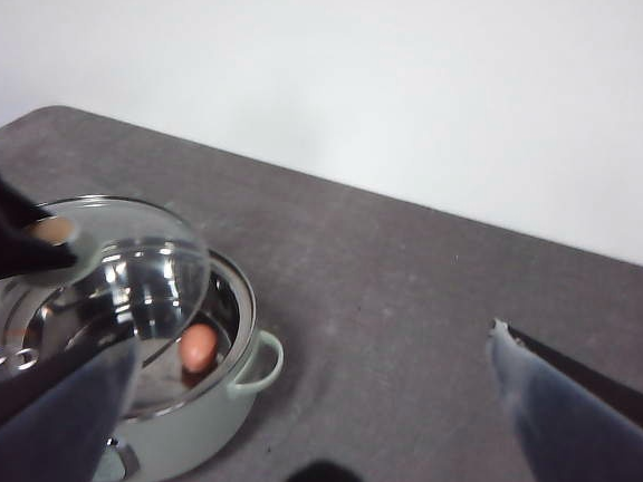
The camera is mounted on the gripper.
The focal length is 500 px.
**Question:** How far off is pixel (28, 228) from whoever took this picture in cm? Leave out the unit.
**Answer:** 41.9

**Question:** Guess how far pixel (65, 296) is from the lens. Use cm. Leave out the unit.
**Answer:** 53.4

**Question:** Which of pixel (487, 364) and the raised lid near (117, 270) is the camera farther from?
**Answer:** pixel (487, 364)

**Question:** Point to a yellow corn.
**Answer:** Not in frame

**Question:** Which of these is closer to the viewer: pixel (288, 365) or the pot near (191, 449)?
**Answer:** pot near (191, 449)

